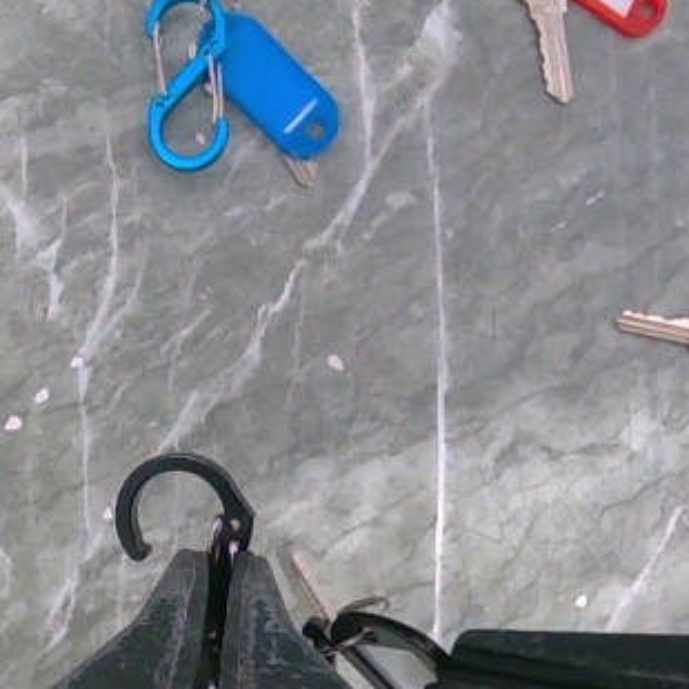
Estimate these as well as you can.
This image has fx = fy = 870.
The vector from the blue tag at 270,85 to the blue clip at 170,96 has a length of 1 inch.
